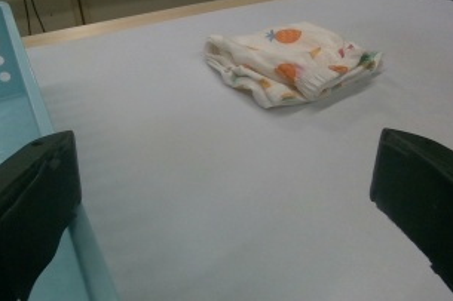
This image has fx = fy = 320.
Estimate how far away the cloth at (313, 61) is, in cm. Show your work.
Physical size ~ 15.3 cm
Opposite edges: (221, 74), (377, 52)
Size in the image = sqrt((377 - 221)**2 + (74 - 52)**2) = 158 px
Depth = focal length * physical size / size in the image = 320 * 15.3 / 158 = 31.0 cm
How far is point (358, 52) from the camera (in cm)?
30.4
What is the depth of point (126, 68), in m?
0.343
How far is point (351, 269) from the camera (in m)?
0.169
